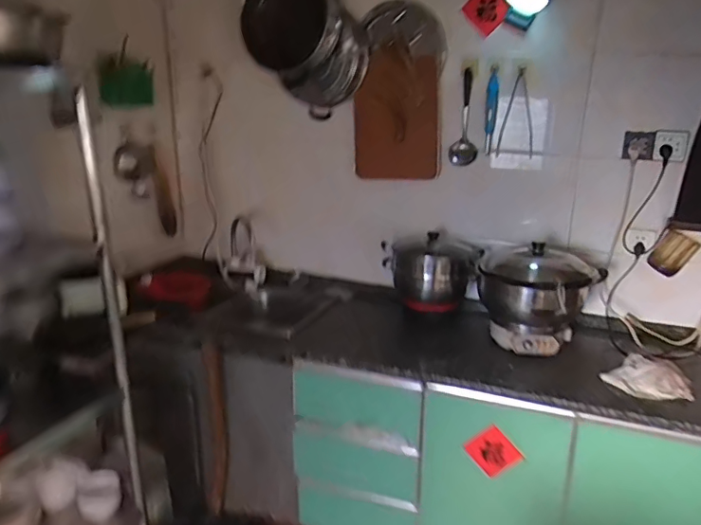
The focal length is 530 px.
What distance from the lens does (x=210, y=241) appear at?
2168 millimetres

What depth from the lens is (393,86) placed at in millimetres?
1831

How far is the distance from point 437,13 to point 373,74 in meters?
0.289

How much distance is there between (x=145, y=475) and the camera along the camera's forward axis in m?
1.927

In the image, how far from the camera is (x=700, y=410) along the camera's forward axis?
4.192 feet

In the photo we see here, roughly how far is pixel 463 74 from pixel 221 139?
0.966 metres

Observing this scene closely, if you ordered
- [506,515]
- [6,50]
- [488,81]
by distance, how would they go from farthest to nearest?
1. [488,81]
2. [506,515]
3. [6,50]

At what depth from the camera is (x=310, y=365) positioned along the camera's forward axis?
1.523 m

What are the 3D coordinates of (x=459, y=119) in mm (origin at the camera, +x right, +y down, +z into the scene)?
(377, -491, 1808)

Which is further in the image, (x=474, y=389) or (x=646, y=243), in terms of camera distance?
(x=646, y=243)

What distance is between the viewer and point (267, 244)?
2.230 m

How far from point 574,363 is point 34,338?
61.65 inches

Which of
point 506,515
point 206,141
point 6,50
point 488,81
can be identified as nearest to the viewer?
point 6,50

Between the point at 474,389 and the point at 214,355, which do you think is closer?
the point at 474,389

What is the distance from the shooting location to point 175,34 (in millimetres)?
2193

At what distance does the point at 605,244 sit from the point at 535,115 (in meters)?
0.507

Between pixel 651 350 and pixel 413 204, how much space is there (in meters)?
0.881

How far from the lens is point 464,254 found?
69.37 inches

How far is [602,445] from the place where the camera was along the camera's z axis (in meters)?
1.356

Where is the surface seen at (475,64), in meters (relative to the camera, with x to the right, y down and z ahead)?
(0.416, -0.655, 1.737)

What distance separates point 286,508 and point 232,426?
13.58 inches

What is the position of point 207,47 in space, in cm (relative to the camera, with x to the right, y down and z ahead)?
(-55.3, -83.4, 209.9)

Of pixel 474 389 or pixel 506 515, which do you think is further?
pixel 506 515
